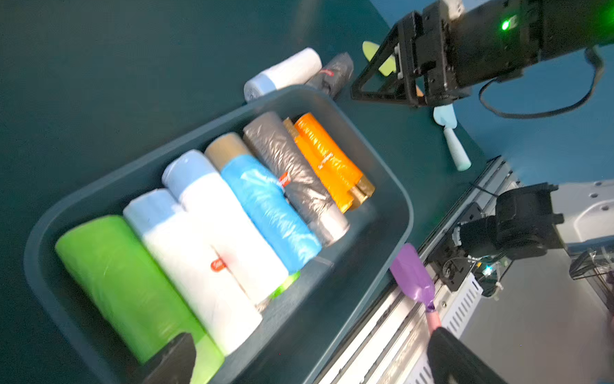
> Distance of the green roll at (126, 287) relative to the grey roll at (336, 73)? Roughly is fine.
approximately 0.39 m
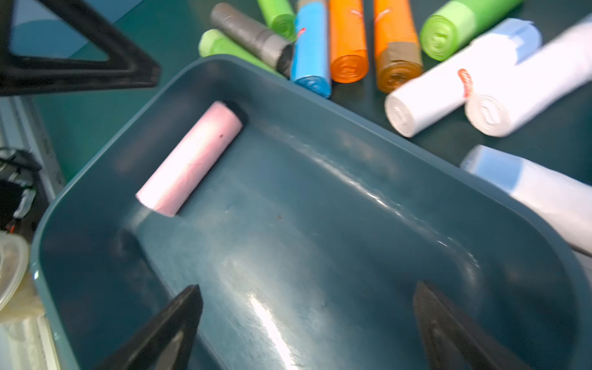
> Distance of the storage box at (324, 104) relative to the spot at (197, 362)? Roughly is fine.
approximately 0.23 m
